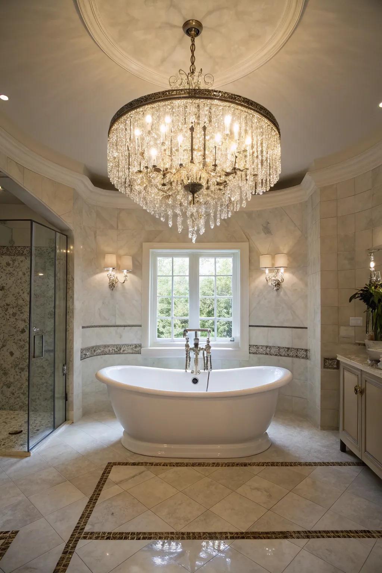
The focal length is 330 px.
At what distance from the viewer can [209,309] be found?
4.32 m

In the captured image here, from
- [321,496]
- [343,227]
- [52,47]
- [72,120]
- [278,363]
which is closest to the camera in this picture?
[52,47]

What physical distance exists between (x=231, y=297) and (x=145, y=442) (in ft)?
6.83

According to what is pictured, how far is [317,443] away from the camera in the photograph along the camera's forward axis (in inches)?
122

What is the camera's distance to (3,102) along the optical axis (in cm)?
240

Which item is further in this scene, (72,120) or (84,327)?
(84,327)

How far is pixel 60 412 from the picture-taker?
3506 millimetres

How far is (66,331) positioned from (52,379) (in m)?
0.53

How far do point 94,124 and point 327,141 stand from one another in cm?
208

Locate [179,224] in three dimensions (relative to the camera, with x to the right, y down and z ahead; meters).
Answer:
(-0.08, -0.45, 2.45)

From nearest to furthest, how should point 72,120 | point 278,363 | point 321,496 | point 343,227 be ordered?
point 321,496
point 72,120
point 343,227
point 278,363

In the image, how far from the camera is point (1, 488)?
2.35m

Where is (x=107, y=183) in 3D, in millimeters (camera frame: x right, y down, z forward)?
(-1043, -1291, 4176)

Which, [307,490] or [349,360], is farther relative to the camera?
[349,360]

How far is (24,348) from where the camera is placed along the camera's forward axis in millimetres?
4055

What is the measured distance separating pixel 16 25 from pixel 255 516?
10.1 ft

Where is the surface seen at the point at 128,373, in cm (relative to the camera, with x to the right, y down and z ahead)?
(-64, 90, 344)

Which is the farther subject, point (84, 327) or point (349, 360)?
point (84, 327)

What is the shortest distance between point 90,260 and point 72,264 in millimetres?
379

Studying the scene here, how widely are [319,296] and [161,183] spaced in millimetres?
2122

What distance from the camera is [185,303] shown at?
171 inches

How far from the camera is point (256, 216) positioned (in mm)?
4180

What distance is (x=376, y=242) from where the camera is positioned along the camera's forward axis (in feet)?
9.97
